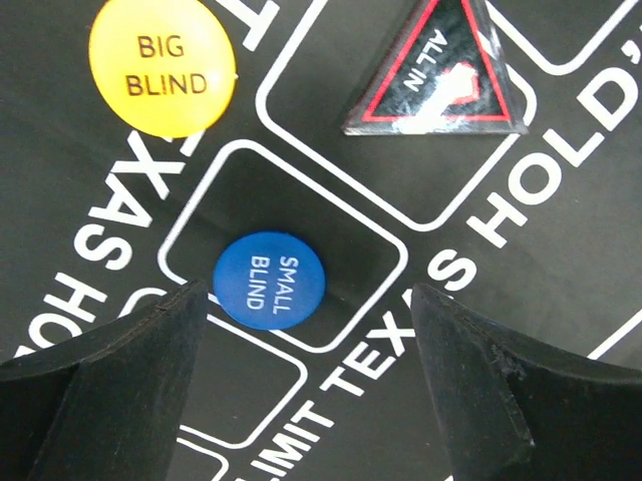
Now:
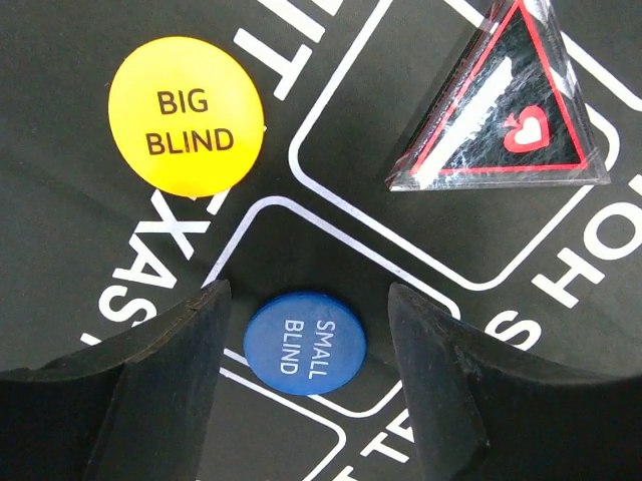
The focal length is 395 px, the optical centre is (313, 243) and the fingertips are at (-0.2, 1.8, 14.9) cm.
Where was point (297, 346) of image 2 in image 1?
[263, 282]
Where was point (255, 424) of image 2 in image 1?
[222, 361]
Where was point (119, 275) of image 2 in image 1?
[96, 213]
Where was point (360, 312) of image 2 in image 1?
[320, 249]
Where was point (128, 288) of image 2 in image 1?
[105, 227]
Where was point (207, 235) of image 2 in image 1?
[181, 176]
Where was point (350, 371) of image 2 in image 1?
[310, 306]
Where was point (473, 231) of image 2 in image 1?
[417, 176]
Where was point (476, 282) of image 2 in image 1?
[421, 222]
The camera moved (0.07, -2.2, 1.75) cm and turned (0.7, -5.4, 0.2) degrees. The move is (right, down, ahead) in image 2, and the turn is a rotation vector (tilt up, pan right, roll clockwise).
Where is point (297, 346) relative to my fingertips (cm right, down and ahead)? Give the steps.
In image 1: (263, 282)
Lens distortion: small
With the camera's turn undone = (263, 282) rotated by (-0.7, 5.4, -0.2) degrees = (301, 287)
Disparity in y = 287 − 346 = -59 px
Pixels from centre = 287 − 243 = 44 px
Depth = (focal length × move down − pixels from centre × move ahead) / disparity = (395 × (-2.2) − 44 × 1.75) / (-59) = (-869 − 77) / (-59) = -946 / (-59) = 16.0 cm
Right of the camera = (x − centre x) × depth / focal length = (297 − 313) × 16.0 / 395 = -0.6 cm
Down from the camera = (y − centre y) × depth / focal length = (346 − 243) × 16.0 / 395 = 4.2 cm
From the fingertips = (right, down, depth) − fingertips = (-0.6, 4.2, 16.0) − (-0.2, 1.8, 14.9) = (-0.4, 2.4, 1.1) cm
Is that point where the fingertips would close? no
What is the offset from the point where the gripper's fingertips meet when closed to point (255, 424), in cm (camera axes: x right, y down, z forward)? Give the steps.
In image 1: (222, 361)
Lens distortion: small
With the camera's turn undone = (222, 361) rotated by (-0.7, 5.4, -0.2) degrees = (261, 364)
Disparity in y = 364 − 424 = -60 px
Pixels from centre = 364 − 243 = 121 px
Depth = (focal length × move down − pixels from centre × move ahead) / disparity = (395 × (-2.2) − 121 × 1.75) / (-60) = (-869 − 211.75) / (-60) = -1080.75 / (-60) = 18.0 cm
Right of the camera = (x − centre x) × depth / focal length = (255 − 313) × 18.0 / 395 = -2.6 cm
Down from the camera = (y − centre y) × depth / focal length = (424 − 243) × 18.0 / 395 = 8.2 cm
From the fingertips = (right, down, depth) − fingertips = (-2.6, 8.2, 18.0) − (-0.2, 1.8, 14.9) = (-2.4, 6.4, 3.1) cm
Is that point where the fingertips would close? no
